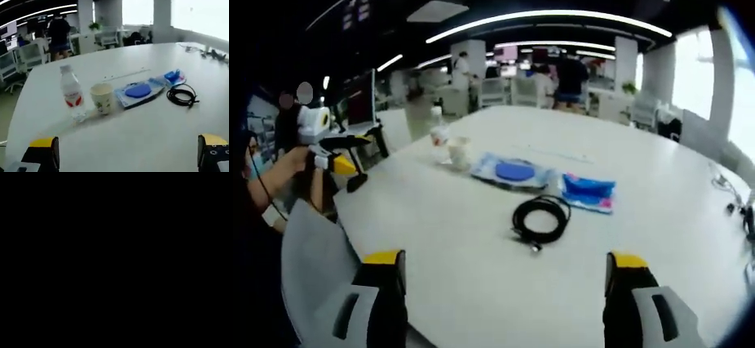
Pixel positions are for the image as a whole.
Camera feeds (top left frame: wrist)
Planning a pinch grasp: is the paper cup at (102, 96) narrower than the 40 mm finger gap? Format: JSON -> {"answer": false}
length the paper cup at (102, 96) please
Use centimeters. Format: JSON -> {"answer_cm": 9.9}
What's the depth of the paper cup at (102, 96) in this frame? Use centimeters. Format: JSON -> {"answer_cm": 33.0}
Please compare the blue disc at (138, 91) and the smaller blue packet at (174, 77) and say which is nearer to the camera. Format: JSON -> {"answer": "blue disc"}
